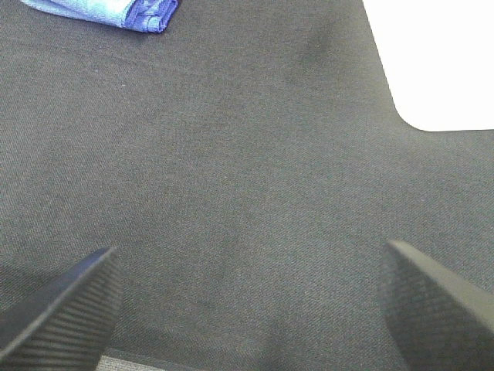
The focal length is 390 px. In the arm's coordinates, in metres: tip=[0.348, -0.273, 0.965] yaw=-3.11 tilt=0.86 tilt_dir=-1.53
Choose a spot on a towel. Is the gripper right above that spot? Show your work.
Towel: pixel (143, 15)
Spot straight below the gripper: (241, 338)
Offset right in the image ≈ -0.112 m
Offset up in the image ≈ 0.330 m
Image right, in the arm's axes = (cos(yaw), sin(yaw)) = (cos(-3.11), sin(-3.11)) = (-1.000, -0.032)
Image up, in the arm's axes = (-sin(yaw), cos(yaw)) = (0.032, -1.000)
Move = offset right * image right + offset up * image up = -0.112 * (-1.000, -0.032) + 0.330 * (0.032, -1.000) = (0.123, -0.326) m
Target = tip + move = (0.348, -0.273) + (0.123, -0.326) = (0.471, -0.599) m
Length of the move = sqrt(0.123^2 + (-0.326)^2) = 0.348 m
Lined up (within 0.02 m)? 0.348 >= 0.02, so no
